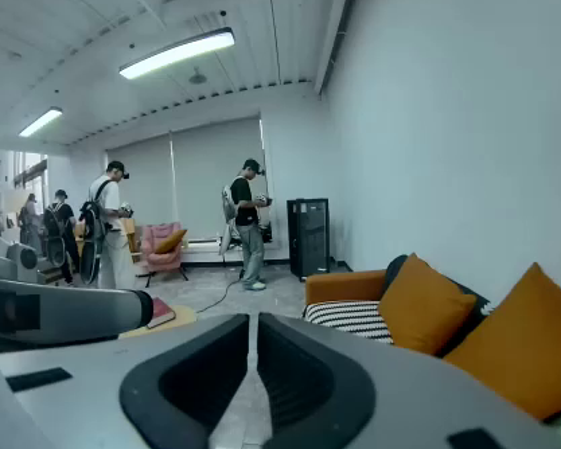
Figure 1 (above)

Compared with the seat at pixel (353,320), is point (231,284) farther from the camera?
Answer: Yep
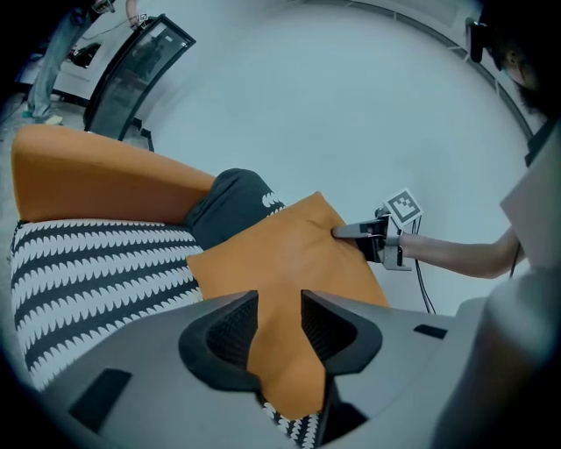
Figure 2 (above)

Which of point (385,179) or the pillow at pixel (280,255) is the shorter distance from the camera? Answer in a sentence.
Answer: The pillow at pixel (280,255) is closer to the camera.
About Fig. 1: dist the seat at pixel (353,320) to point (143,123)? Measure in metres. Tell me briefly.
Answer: approx 4.36 meters
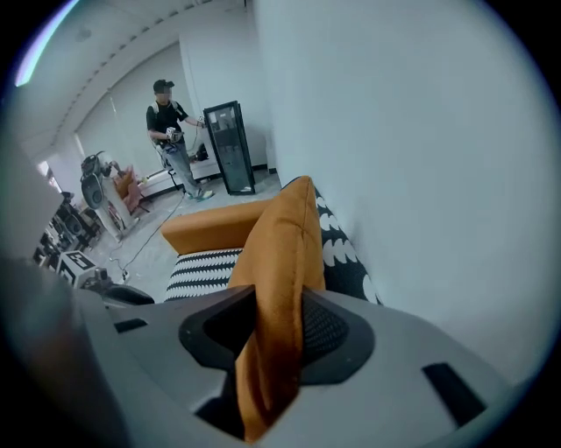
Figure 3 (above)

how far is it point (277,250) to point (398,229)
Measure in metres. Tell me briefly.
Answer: About 0.13 meters, straight-line.
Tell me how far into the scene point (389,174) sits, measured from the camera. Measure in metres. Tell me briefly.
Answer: 0.11 meters or so.
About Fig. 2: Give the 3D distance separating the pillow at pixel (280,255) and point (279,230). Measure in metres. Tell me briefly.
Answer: About 0.05 meters apart.
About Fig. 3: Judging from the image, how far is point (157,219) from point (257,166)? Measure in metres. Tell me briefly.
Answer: 1.81 meters or so.
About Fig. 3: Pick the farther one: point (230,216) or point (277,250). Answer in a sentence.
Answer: That's point (230,216).
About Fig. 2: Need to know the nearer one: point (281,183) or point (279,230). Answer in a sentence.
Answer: That's point (279,230).
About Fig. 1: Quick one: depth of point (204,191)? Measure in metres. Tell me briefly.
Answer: Depth: 3.39 meters.
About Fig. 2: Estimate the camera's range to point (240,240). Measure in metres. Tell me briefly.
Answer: Estimated at 0.29 meters.
